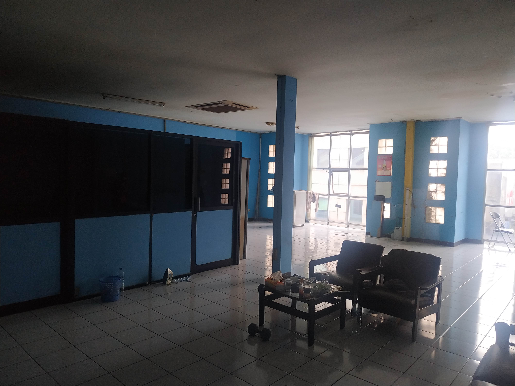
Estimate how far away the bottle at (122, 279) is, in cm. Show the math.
Edge pixels: (120, 267), (122, 291)
True span ≈ 29.6 cm
Span in the image = √((122 − 120)² + (291 − 267)²) = 24 px
Focal length ≈ 360 px
Distance from the camera = focal length × true span ÷ span in the image = 360 × 29.6 ÷ 24 = 444.0 cm
